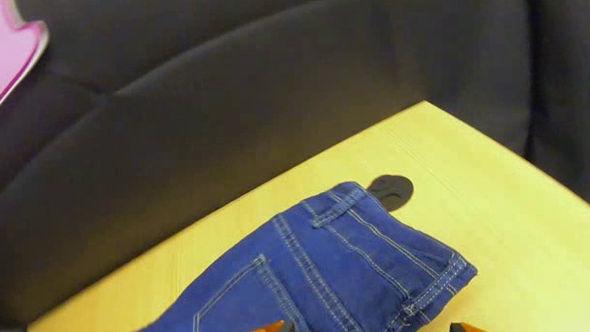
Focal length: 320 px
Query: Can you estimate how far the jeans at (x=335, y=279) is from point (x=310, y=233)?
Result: 0.050 m
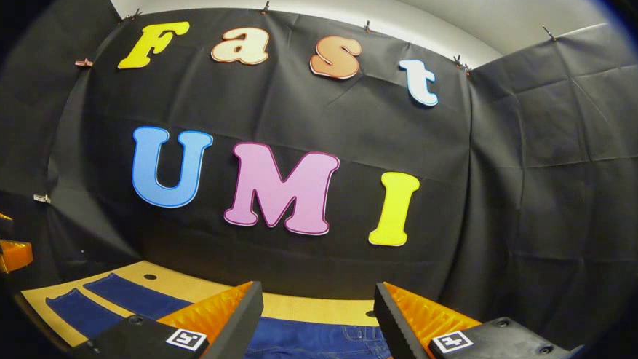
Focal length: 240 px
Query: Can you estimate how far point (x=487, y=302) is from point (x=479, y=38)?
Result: 2.366 m
